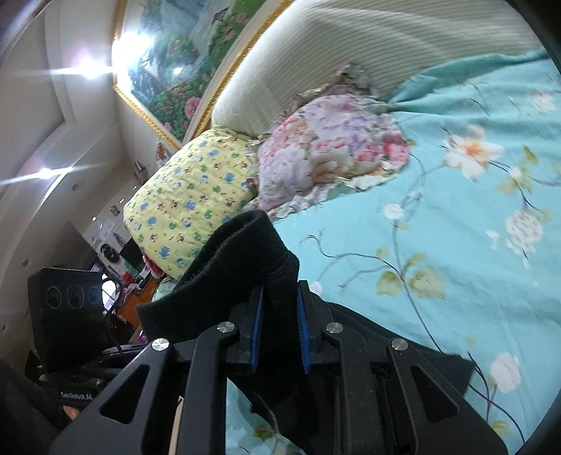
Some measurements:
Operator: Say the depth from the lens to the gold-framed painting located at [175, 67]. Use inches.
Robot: about 31.6in
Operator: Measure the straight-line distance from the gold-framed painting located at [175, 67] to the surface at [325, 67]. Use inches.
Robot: about 36.6in
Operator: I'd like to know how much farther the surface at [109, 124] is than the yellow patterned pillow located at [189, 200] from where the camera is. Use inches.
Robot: about 38.0in
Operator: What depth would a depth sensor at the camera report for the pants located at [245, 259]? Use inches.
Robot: about 4.8in
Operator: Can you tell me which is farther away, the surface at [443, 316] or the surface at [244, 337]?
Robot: the surface at [443, 316]
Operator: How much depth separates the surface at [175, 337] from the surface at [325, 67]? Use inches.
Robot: about 9.9in
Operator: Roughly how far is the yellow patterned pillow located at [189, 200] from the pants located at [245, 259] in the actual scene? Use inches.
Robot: about 23.6in
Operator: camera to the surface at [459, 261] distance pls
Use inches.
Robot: about 6.1in
